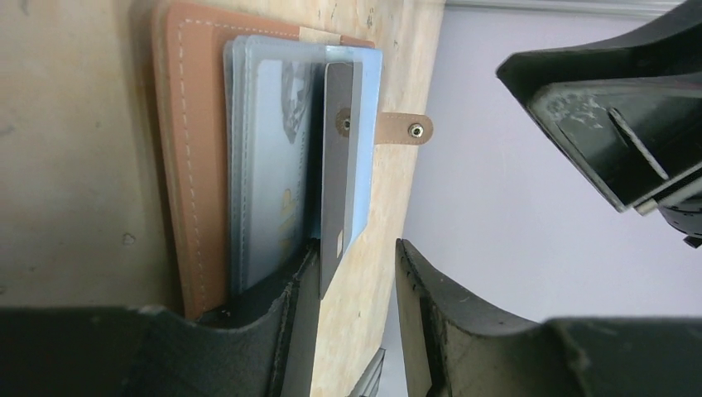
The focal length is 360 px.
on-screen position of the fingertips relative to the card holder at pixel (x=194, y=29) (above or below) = below
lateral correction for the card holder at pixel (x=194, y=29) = left
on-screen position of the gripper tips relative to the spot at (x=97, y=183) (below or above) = below
